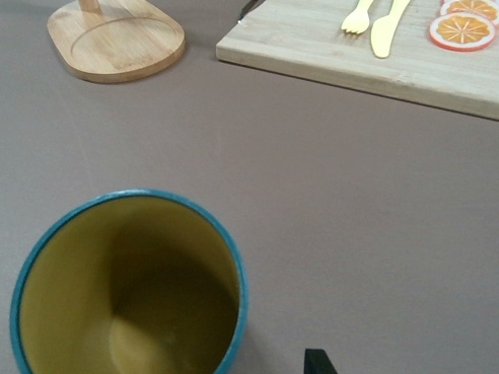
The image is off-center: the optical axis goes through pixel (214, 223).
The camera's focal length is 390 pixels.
What is the vector from the point where the gripper's fingertips close together to the cup? Camera axes: x right, y down, z forward. Unit: m.
(-0.041, -0.010, 0.071)
